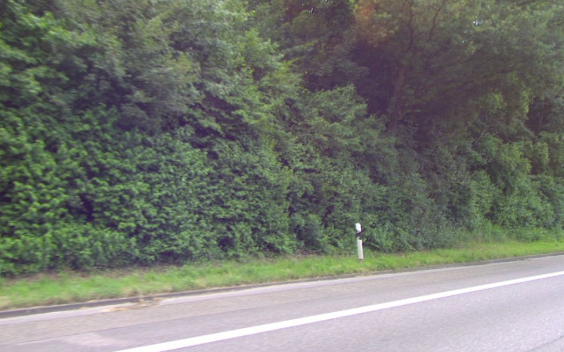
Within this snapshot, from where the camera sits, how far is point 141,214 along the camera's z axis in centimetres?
1193

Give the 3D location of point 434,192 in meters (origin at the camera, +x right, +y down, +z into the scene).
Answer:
(6.31, 0.70, 24.08)

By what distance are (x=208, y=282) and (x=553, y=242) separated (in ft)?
85.5

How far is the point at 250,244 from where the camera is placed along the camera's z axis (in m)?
15.3

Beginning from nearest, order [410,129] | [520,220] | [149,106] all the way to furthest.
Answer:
[149,106]
[410,129]
[520,220]

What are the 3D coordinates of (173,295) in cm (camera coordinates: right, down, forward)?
(-203, 216, 977)

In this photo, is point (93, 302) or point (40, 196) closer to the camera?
point (93, 302)

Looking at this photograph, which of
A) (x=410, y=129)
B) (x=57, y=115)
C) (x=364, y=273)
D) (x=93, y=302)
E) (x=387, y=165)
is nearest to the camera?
(x=93, y=302)

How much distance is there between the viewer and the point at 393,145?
23.2 metres

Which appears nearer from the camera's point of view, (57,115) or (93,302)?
(93,302)

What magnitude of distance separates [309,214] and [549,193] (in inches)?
959

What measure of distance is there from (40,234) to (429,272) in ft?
35.0

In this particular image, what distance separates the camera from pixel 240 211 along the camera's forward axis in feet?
47.4

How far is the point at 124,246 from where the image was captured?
11.5 meters

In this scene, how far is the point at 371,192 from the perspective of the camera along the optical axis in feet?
67.4

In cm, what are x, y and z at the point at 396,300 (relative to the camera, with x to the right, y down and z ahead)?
(207, 222, 1021)

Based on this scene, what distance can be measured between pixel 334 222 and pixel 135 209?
30.0ft

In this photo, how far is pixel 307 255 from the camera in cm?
1708

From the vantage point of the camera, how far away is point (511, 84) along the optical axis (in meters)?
27.7

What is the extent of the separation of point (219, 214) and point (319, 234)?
4.86m

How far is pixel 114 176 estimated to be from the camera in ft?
38.5

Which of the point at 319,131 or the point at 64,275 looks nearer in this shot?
the point at 64,275

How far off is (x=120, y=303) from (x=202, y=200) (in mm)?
5235
